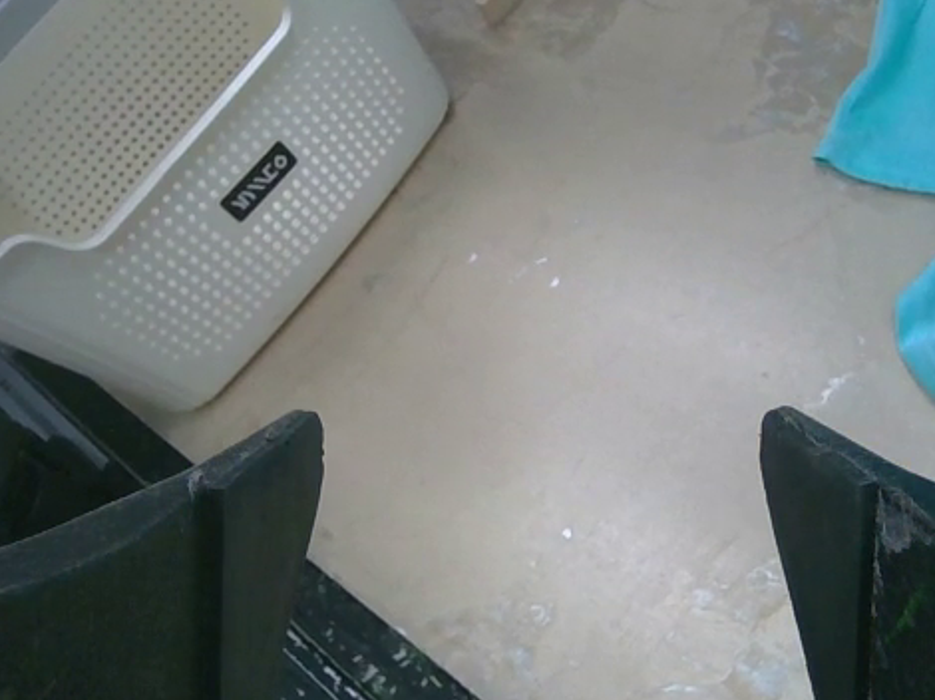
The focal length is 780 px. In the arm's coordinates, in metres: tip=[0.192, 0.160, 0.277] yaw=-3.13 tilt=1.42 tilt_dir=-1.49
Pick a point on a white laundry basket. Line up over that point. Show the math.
White laundry basket: at (207, 116)
Going straight down, the gripper lands at: (773, 634)
Error right in the picture ≈ -0.267 m
Error up in the picture ≈ 0.288 m
Picture right, in the arm's axes = (cos(yaw), sin(yaw)) = (cos(-3.13), sin(-3.13)) = (-1.000, -0.012)
Picture up, in the arm's axes = (-sin(yaw), cos(yaw)) = (0.012, -1.000)
Move = error right × picture right + error up × picture up = -0.267 × (-1.000, -0.012) + 0.288 × (0.012, -1.000) = (0.270, -0.285) m
Target = tip + move = (0.192, 0.160) + (0.270, -0.285) = (0.462, -0.125) m
Length of the move = √(0.270² + (-0.285)²) = 0.393 m
Lined up to begin with (within 0.02 m)? 0.393 ≥ 0.02, so no
